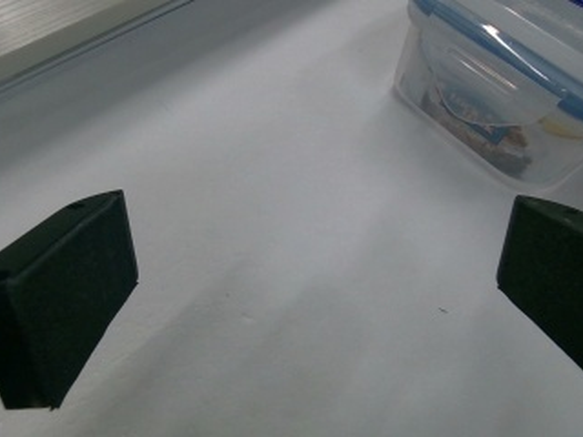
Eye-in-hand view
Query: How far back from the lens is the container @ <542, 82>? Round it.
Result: I'd estimate 0.12 metres.
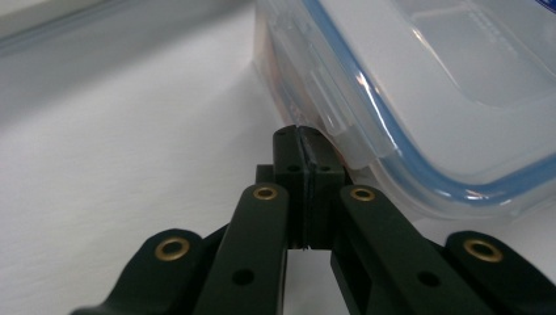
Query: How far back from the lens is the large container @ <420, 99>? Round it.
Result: I'd estimate 0.16 metres.
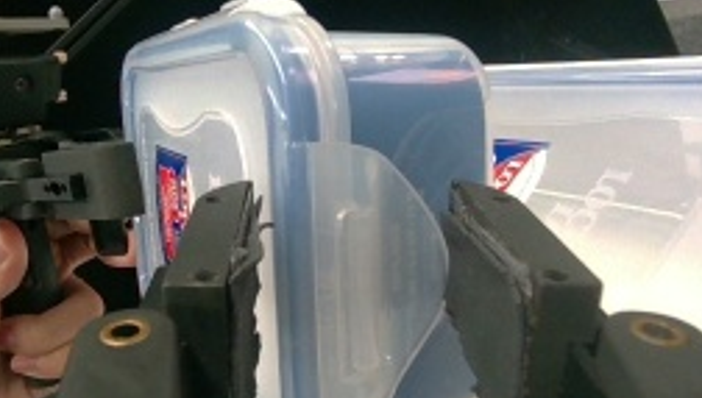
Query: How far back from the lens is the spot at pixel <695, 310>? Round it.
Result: I'd estimate 0.12 metres.
